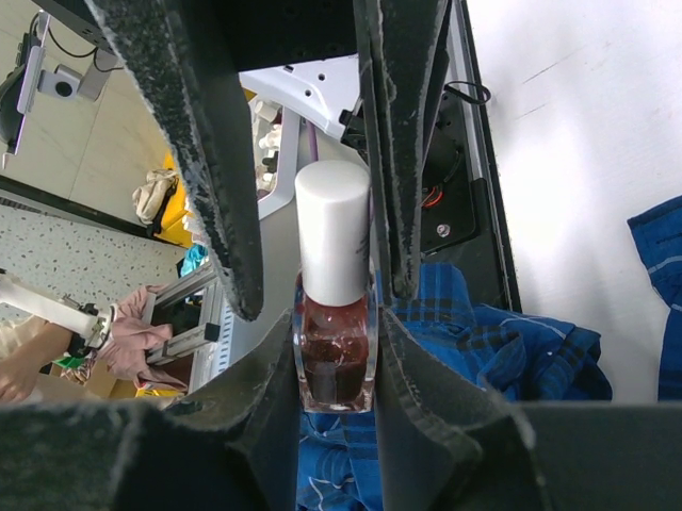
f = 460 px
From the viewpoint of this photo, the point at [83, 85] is 0.728 m away.
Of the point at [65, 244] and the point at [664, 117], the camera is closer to the point at [664, 117].
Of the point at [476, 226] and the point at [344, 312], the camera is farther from the point at [476, 226].
